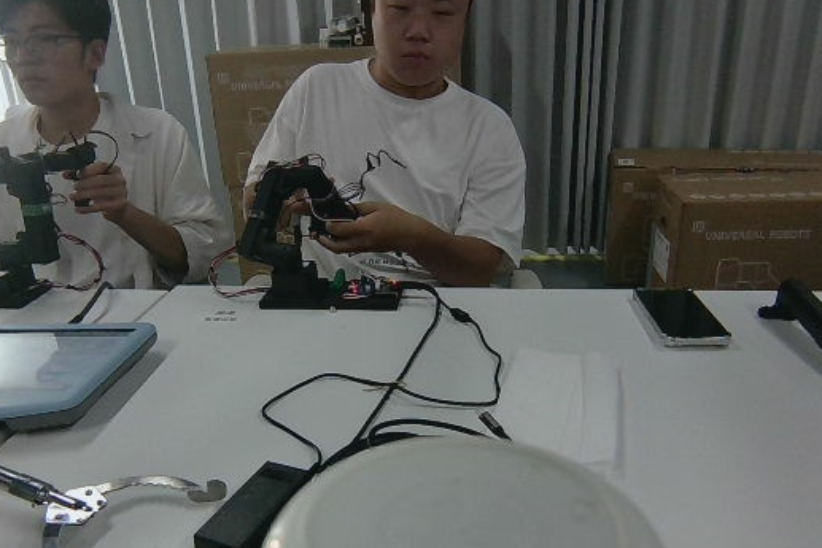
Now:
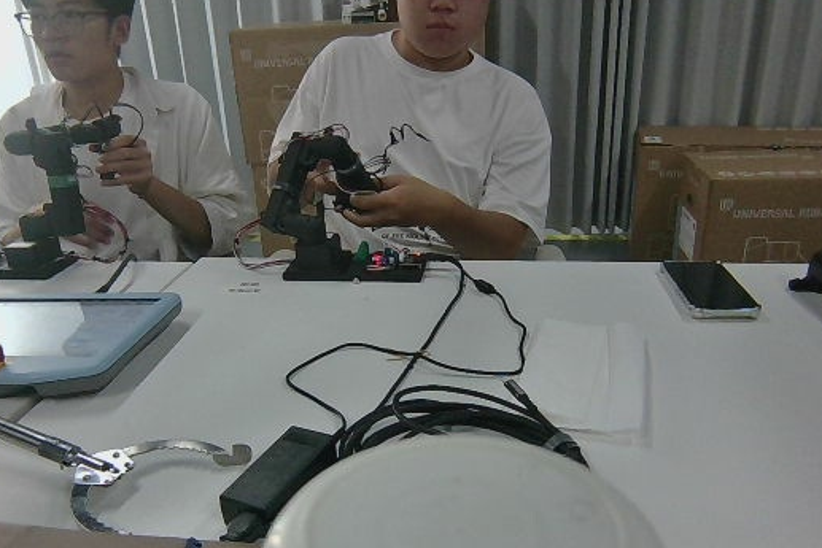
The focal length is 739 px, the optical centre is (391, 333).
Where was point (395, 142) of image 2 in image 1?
[371, 168]
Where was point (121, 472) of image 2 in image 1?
[94, 510]
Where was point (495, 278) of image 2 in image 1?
[470, 306]
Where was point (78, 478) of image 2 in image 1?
[50, 518]
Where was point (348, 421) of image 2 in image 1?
[324, 455]
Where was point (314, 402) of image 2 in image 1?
[289, 435]
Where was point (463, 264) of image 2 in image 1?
[439, 292]
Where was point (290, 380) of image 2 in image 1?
[265, 412]
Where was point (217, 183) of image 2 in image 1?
[193, 209]
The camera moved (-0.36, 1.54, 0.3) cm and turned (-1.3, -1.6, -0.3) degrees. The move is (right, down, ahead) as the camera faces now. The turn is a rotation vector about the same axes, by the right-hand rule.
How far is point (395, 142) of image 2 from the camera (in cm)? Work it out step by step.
Same point in image 1: (371, 168)
Lens distortion: small
Without the rotation = (371, 168) rotated by (1.3, 1.6, 0.3) degrees = (393, 150)
Parallax in y = 150 - 142 = 8 px, too small to triangulate
Depth ~ 139.2 cm
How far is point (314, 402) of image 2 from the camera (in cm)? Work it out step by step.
Same point in image 1: (289, 435)
Lens distortion: small
Without the rotation = (289, 435) rotated by (1.3, 1.6, 0.3) degrees = (310, 417)
Parallax in y = 417 - 402 = 15 px
Pixels from centre = 417 - 333 = 84 px
Depth = (focal length * move down - pixels from centre * move ahead) / parallax = (739 * 1.54 - 84 * 0.3) / 15 = (1138.06 - 25.2) / 15 = 1112.86 / 15 = 74.2 cm
